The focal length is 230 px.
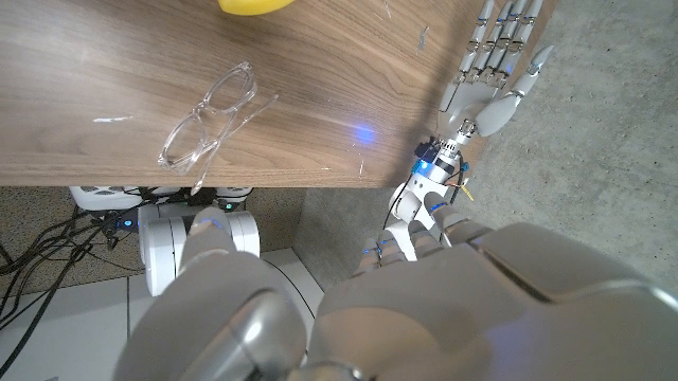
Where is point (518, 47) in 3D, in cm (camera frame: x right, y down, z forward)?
(27.1, -21.6, 35.6)

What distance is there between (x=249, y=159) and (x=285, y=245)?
4.911 ft

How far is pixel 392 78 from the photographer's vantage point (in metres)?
0.408

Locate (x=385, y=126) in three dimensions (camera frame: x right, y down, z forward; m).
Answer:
(0.087, -0.134, 0.452)

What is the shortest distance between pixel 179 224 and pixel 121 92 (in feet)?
1.162

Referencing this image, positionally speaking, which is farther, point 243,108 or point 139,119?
point 243,108

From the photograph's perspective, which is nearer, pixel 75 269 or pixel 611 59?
pixel 611 59

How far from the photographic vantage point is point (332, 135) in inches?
15.20

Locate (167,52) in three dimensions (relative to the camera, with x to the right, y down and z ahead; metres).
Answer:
(-0.163, -0.131, 0.223)

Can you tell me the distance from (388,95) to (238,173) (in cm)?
28.3

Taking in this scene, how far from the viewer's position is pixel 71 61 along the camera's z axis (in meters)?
0.192

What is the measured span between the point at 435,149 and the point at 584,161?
51.8cm

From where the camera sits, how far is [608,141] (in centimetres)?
58.4

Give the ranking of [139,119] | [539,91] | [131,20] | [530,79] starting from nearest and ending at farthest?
[131,20] < [139,119] < [530,79] < [539,91]

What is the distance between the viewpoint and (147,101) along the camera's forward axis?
0.230 meters

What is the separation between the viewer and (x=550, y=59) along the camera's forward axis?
26.12 inches

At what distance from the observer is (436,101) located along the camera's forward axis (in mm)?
513

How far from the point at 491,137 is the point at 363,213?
0.637 m

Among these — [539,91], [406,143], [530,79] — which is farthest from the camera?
[539,91]

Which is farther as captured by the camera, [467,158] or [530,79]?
[467,158]

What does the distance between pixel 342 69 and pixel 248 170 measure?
0.626 feet

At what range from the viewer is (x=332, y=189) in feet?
4.660

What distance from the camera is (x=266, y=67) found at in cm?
28.0
